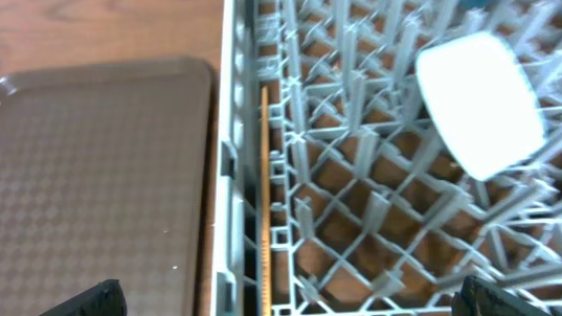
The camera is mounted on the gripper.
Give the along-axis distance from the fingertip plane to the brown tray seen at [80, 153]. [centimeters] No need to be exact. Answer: 29 cm
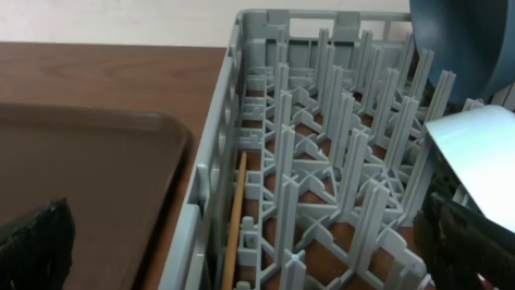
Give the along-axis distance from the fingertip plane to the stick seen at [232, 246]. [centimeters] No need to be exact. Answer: 12 cm
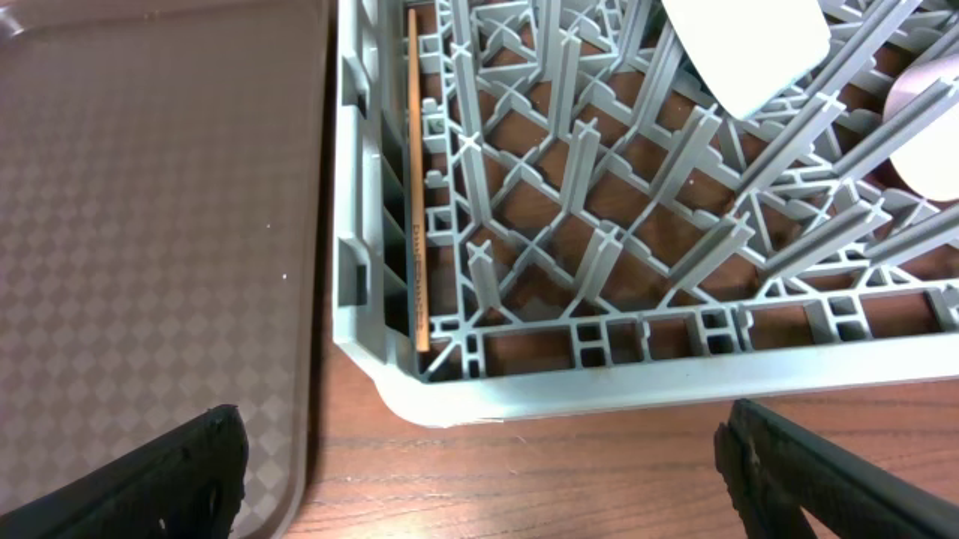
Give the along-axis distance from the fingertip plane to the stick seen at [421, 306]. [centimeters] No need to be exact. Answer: 17 cm
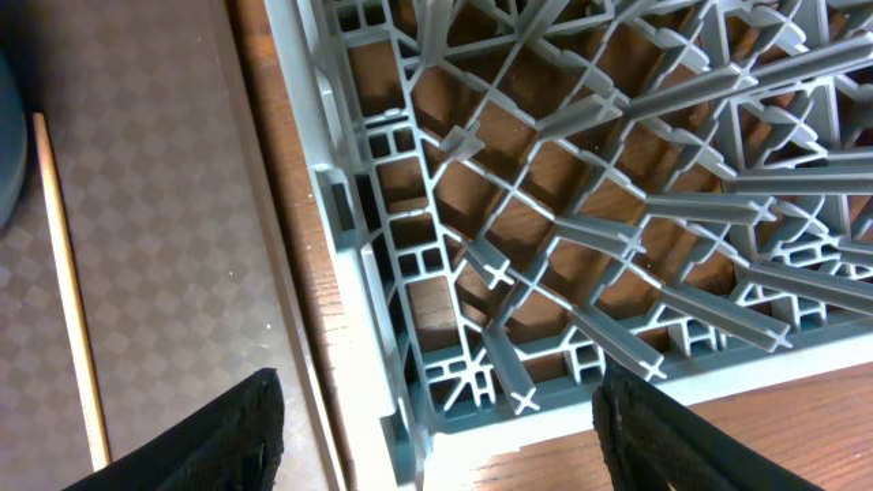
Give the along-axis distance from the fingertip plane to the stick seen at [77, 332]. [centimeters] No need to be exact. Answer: 14 cm
